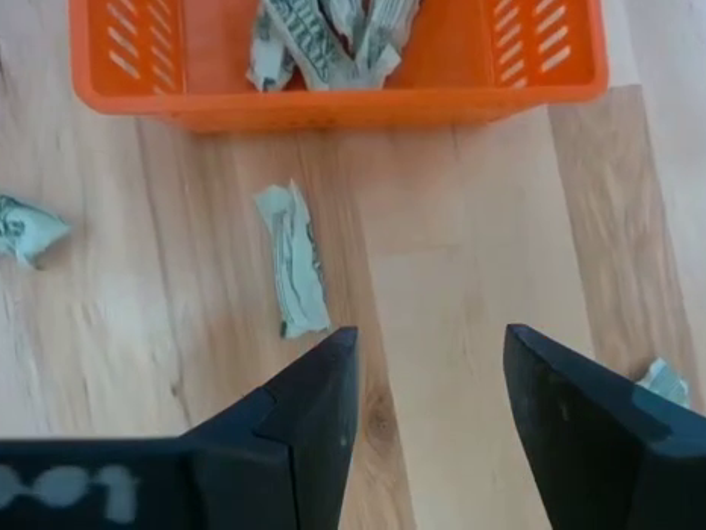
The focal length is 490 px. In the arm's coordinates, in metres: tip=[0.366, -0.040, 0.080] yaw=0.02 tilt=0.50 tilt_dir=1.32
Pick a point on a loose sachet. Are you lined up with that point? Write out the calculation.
Loose sachet: at (296, 264)
Where the gripper would land: (387, 339)
Offset right in the picture ≈ -0.035 m
Offset up in the picture ≈ 0.028 m
Picture right, in the arm's axes = (cos(yaw), sin(yaw)) = (cos(0.02), sin(0.02)) = (1.000, 0.020)
Picture up, in the arm's axes = (-sin(yaw), cos(yaw)) = (-0.020, 1.000)
Move = offset right * picture right + offset up * picture up = -0.035 * (1.000, 0.020) + 0.028 * (-0.020, 1.000) = (-0.036, 0.027) m
Target = tip + move = (0.366, -0.040) + (-0.036, 0.027) = (0.330, -0.013) m
Length of the move = sqrt((-0.036)^2 + 0.027^2) = 0.045 m
Lined up (within 0.02 m)? 0.045 >= 0.02, so no
